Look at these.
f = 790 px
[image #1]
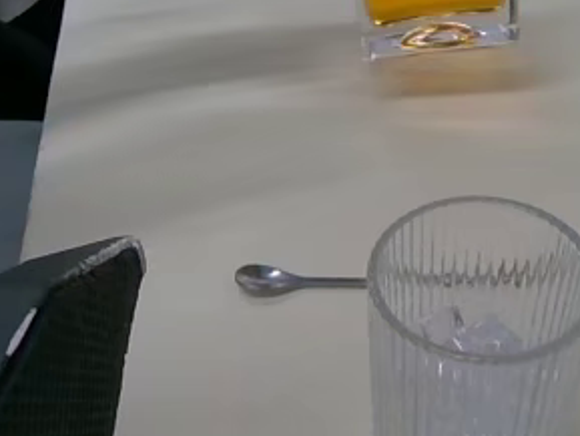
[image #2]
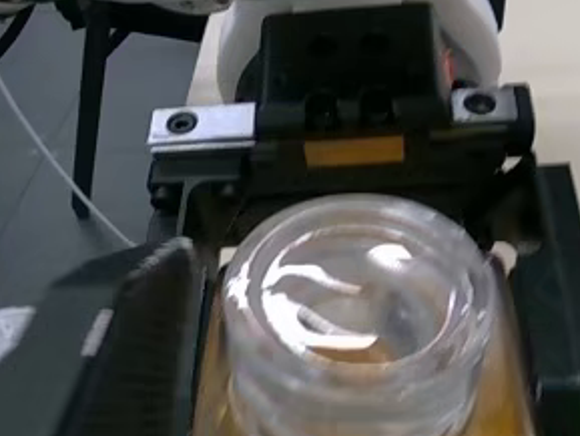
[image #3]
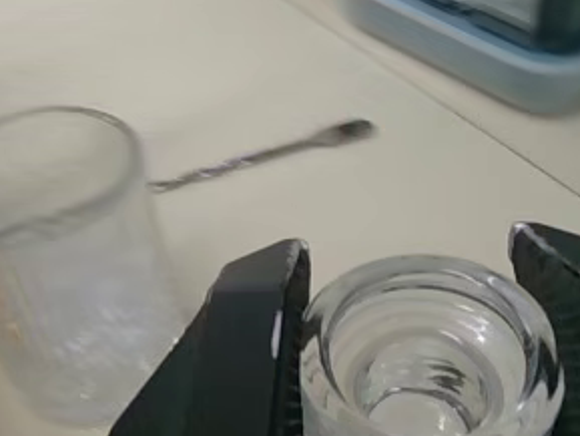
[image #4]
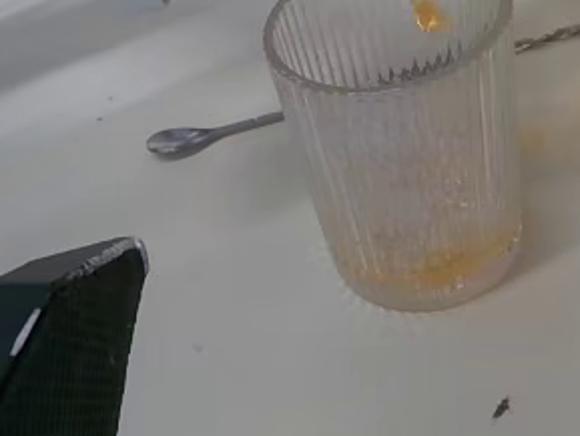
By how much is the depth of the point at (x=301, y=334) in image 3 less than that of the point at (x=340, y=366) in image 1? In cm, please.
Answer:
23.8
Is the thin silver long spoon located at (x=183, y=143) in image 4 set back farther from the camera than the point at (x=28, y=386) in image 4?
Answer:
Yes
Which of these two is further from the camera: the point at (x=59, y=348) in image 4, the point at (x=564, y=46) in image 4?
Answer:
point at (x=564, y=46) in image 4
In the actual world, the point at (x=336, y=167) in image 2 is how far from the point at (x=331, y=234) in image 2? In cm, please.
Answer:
3.6
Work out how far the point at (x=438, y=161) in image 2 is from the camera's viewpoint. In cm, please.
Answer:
14.4
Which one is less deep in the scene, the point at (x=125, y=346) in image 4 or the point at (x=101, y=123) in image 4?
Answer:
point at (x=125, y=346) in image 4
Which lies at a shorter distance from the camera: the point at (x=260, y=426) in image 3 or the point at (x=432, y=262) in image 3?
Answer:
point at (x=260, y=426) in image 3
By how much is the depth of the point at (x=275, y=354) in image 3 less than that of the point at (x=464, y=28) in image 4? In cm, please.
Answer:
16.0
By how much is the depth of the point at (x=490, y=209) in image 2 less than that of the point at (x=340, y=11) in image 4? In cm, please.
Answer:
8.5
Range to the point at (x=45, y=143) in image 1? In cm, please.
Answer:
44.3
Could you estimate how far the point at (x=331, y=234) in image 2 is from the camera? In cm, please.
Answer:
11.2
